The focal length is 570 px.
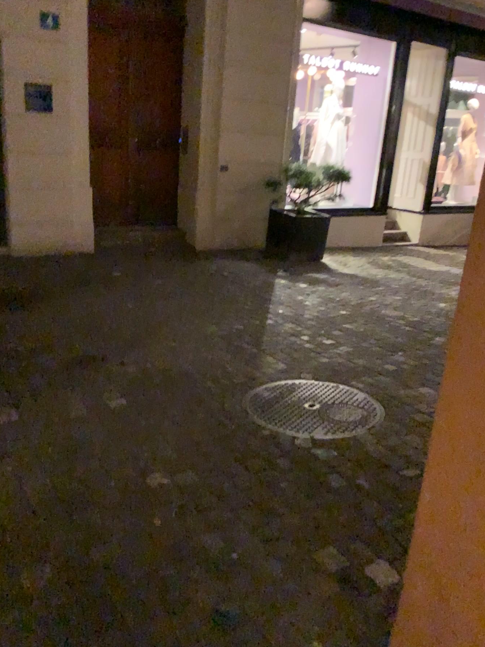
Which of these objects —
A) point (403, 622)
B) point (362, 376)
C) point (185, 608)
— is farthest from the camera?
point (362, 376)

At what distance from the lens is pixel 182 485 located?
218 centimetres

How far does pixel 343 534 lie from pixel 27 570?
100cm

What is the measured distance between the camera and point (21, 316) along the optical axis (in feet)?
14.3

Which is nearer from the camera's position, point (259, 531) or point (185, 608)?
point (185, 608)

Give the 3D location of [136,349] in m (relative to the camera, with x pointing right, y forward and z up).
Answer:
(-0.68, 3.67, -0.17)

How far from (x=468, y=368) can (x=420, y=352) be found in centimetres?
280

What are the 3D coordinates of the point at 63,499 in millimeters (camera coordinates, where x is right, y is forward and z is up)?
(-644, 2065, -631)

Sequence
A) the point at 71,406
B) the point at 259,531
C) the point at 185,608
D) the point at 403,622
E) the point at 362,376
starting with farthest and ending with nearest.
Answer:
the point at 362,376, the point at 71,406, the point at 259,531, the point at 185,608, the point at 403,622

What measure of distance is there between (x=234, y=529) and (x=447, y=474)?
3.09 ft

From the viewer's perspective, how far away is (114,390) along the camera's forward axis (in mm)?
3032

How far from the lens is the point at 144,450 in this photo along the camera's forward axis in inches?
95.5

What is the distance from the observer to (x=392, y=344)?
398 centimetres

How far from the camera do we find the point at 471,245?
110 cm

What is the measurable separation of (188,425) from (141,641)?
1.24 metres

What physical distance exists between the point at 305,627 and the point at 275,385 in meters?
1.70

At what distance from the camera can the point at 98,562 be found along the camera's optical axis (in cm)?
175

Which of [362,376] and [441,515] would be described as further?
[362,376]

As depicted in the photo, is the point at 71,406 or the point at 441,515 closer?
the point at 441,515

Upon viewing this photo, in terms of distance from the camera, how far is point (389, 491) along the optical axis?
218 cm

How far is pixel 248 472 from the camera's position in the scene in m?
2.30

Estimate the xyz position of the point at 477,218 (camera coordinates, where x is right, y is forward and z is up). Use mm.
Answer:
(435, 1064, 194)

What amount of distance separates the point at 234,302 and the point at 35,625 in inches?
140
